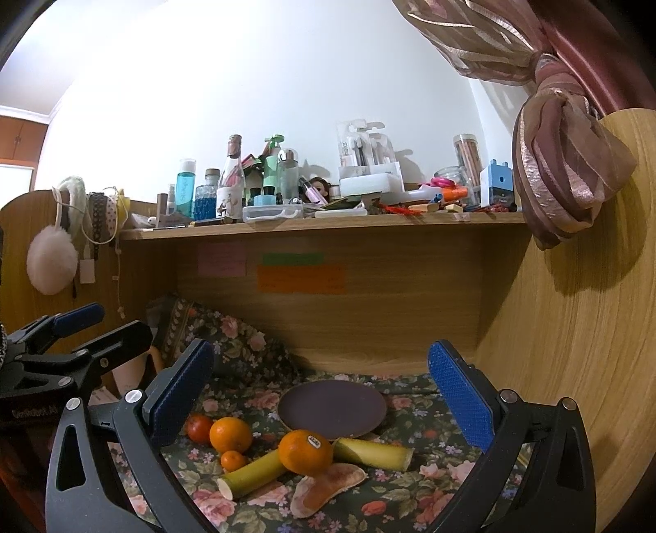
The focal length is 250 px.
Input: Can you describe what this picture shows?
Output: Two black gripper arms with blue pads reach toward fruit, pale green stick-like pieces and a dark plate on a floral cloth, beneath a wooden shelf crowded with bottles and toiletries.
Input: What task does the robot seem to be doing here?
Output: It seems to be getting ready to pick up the food items, perhaps to put them on the plate.
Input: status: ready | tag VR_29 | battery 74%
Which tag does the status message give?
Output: VR_29
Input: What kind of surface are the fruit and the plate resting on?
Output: They are resting on a dark cloth with a floral pattern.
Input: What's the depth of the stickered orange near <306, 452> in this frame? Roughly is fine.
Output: Around 231 millimeters.
